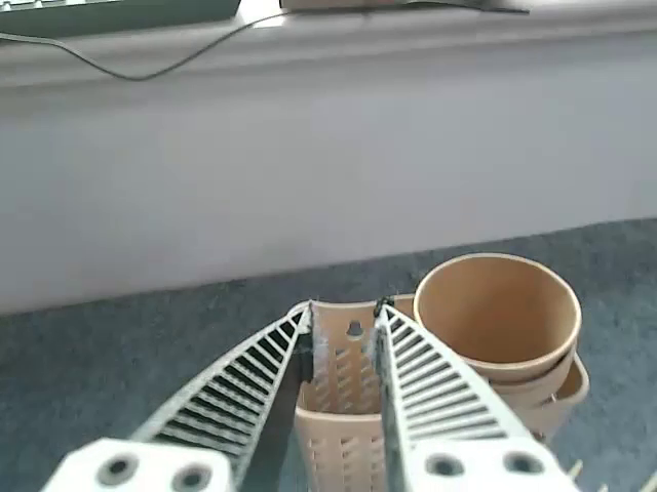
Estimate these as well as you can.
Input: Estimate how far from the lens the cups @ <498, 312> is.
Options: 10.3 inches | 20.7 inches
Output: 10.3 inches
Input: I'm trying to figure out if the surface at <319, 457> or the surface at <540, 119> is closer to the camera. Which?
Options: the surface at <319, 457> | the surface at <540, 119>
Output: the surface at <319, 457>
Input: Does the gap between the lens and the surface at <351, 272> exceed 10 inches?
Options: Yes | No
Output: Yes
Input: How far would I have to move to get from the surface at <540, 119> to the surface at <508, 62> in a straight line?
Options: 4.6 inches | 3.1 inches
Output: 3.1 inches
